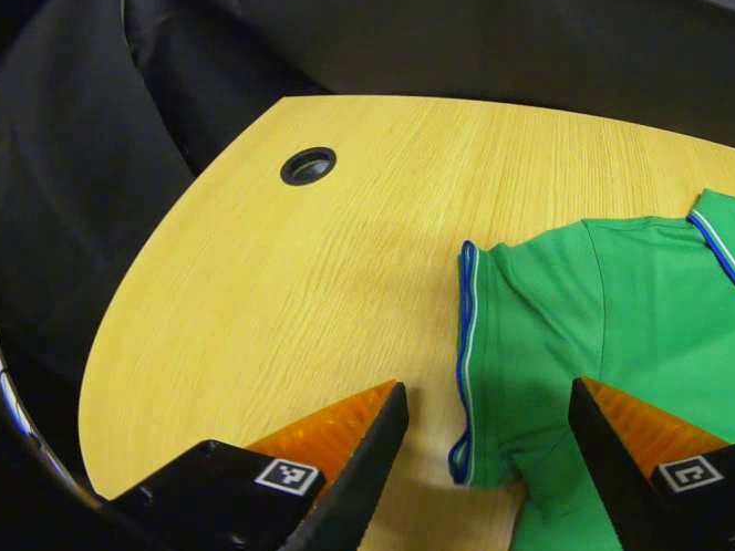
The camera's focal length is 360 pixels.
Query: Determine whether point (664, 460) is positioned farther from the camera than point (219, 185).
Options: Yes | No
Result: No
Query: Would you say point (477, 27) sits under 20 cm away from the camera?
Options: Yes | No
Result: No
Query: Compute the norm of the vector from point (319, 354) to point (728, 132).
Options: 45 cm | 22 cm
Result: 45 cm
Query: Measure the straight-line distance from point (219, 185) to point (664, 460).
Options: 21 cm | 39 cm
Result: 39 cm
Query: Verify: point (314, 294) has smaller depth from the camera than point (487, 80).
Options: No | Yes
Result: Yes
